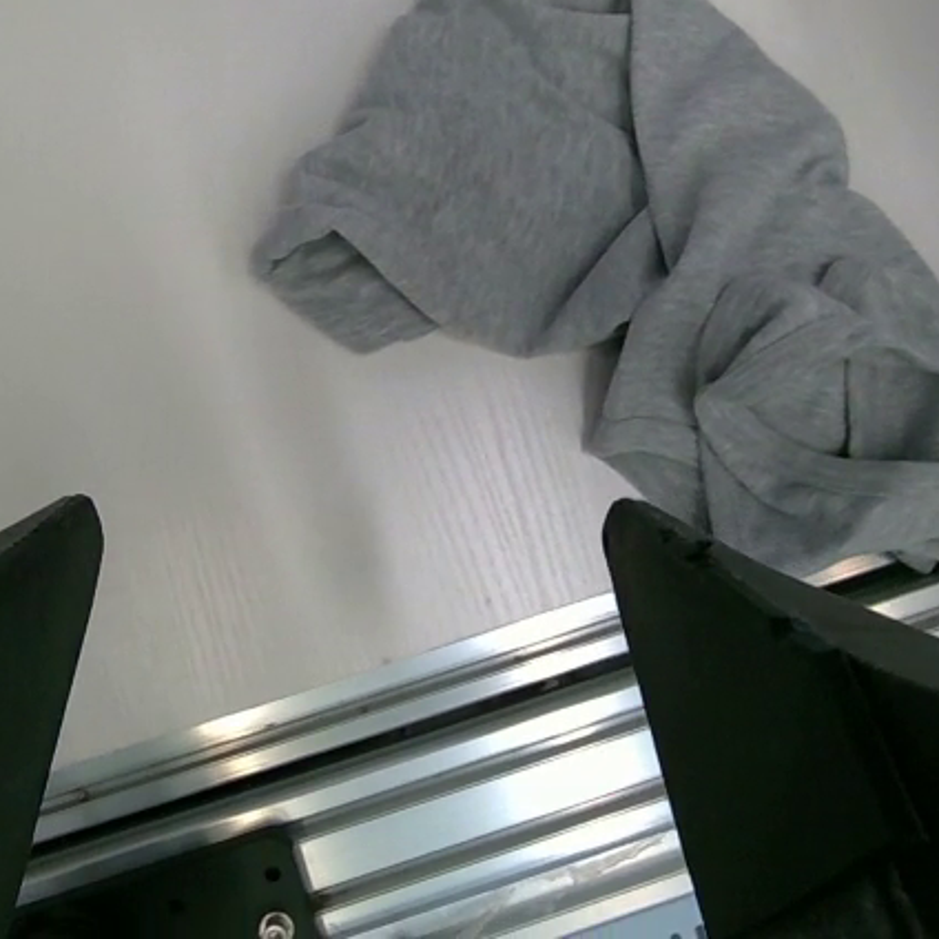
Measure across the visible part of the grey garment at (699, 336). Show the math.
Real span ~ 17.5 cm
Endpoints: (628, 474), (820, 104)
Span in pixels = sqrt((820 - 628)**2 + (474 - 104)**2) = 417 px
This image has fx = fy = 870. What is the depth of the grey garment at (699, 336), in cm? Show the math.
Distance = focal length * real span / span in pixels = 870 * 17.5 / 417 = 36.5 cm
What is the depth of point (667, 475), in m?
0.366
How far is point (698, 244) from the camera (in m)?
0.323
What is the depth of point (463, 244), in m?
0.354
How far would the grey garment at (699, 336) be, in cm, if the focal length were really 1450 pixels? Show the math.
Distance = focal length * real span / span in pixels = 1450 * 17.5 / 417 = 60.9 cm
